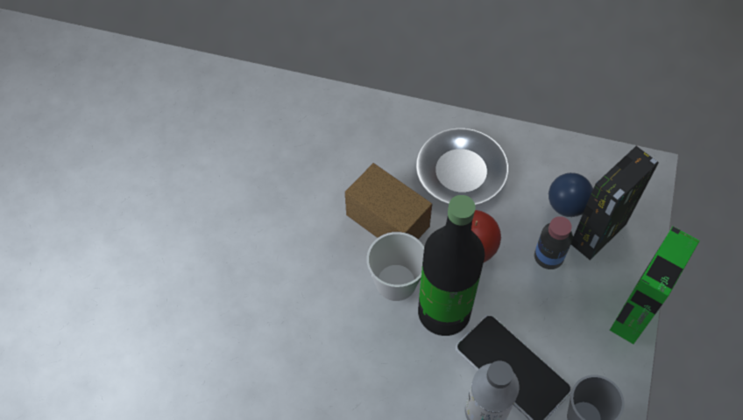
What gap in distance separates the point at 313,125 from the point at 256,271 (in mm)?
272

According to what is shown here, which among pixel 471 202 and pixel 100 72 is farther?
pixel 100 72

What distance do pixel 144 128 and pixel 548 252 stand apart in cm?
67.1

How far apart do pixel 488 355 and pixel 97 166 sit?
0.673m

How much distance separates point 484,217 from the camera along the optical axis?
3.998 ft

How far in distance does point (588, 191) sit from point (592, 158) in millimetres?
116

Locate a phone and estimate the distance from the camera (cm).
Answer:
[524, 361], 117.6 cm

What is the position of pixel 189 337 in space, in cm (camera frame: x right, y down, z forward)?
(-25.6, 18.0, 120.6)

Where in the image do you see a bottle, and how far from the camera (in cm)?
(450, 271), 103.4 cm

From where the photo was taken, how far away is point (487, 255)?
1.215m

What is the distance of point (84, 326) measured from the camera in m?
1.215

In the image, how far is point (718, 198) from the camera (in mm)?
2282

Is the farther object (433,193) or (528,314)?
(433,193)

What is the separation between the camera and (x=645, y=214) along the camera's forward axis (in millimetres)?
1298

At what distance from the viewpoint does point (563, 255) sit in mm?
1219

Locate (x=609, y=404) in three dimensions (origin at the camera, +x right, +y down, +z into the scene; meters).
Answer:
(0.309, 0.253, 1.112)

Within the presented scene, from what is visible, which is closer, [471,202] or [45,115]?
[471,202]

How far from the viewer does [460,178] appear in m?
1.327

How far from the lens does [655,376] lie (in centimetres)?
204.0
